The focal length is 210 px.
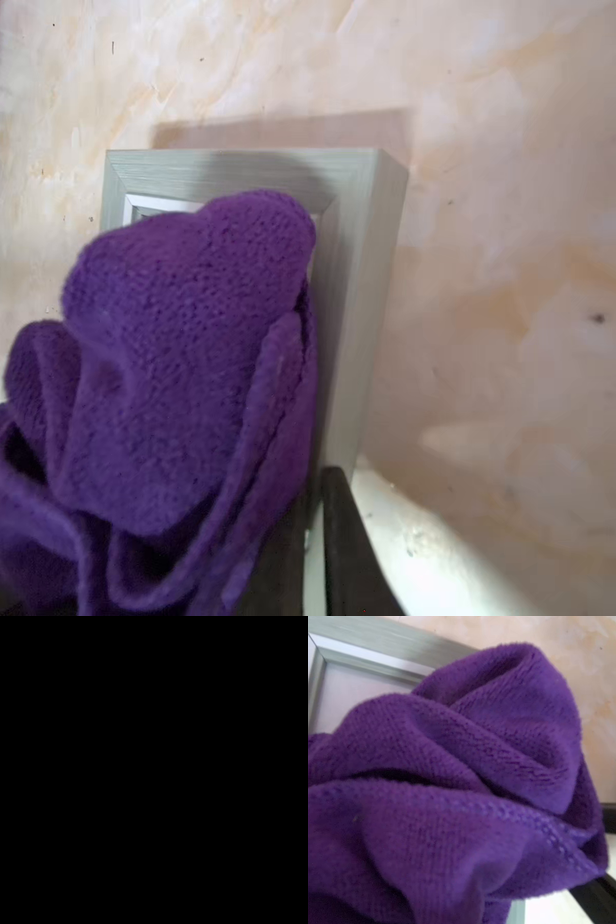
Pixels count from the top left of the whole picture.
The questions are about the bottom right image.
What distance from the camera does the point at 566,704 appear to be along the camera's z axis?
0.083 meters

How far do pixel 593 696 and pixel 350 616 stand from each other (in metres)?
0.175

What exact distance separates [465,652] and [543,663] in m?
0.079

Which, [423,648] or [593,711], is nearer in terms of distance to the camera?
[423,648]

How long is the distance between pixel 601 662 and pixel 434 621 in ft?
0.441

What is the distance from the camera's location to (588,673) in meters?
0.173

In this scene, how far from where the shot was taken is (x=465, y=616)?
14.3 centimetres

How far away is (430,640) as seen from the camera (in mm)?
132

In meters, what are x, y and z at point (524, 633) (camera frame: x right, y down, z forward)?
(0.043, -0.091, 0.158)

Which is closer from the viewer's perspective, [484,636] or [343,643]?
[343,643]

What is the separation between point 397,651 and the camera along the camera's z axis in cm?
12.3

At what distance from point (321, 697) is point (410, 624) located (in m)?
0.068

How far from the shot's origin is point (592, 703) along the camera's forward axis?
0.170 metres

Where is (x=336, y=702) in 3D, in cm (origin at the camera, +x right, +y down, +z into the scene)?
(-6.9, -3.5, 10.9)

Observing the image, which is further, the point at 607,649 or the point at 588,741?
the point at 607,649

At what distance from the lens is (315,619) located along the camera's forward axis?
0.110 metres

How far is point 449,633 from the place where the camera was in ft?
0.452
